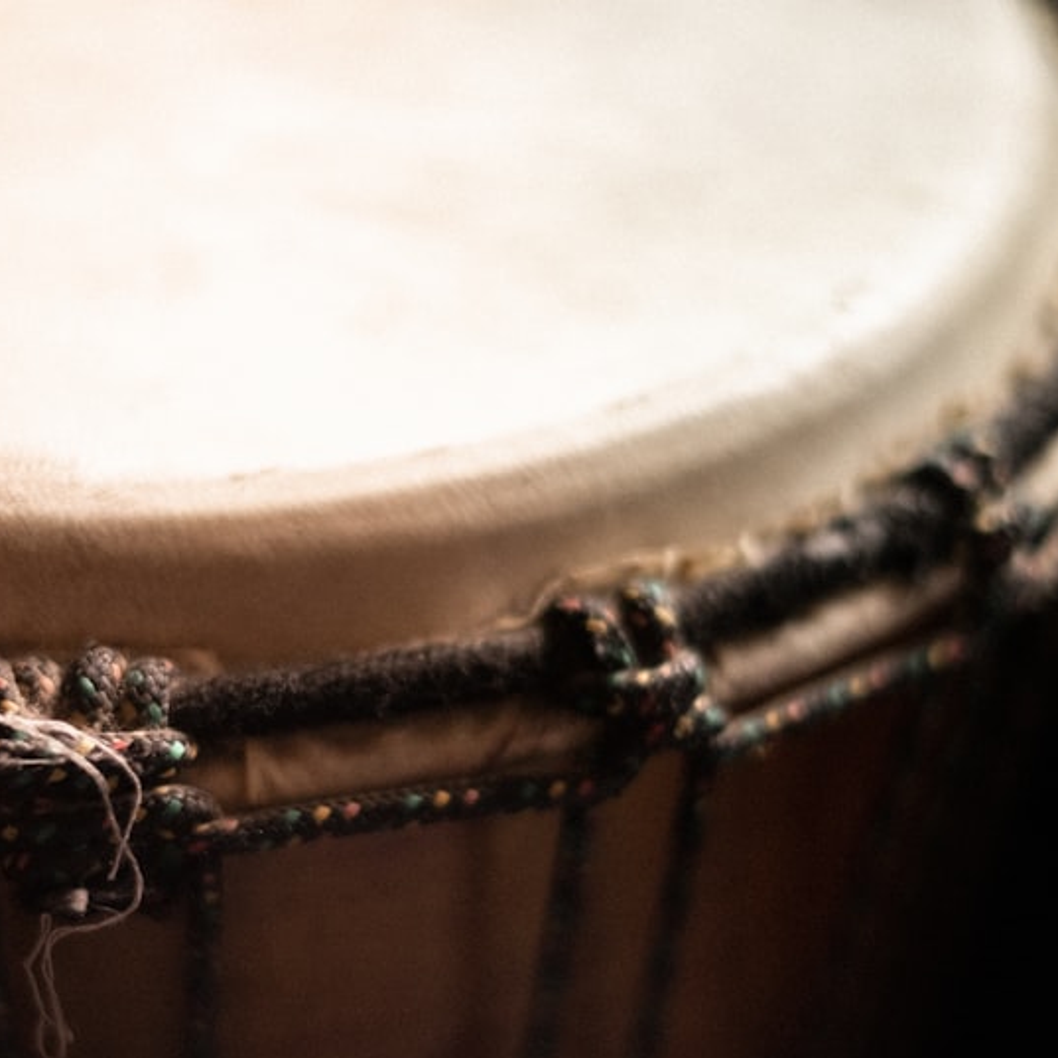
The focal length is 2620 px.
camera-to-woven rope knot at 62,789 distance: 392 mm
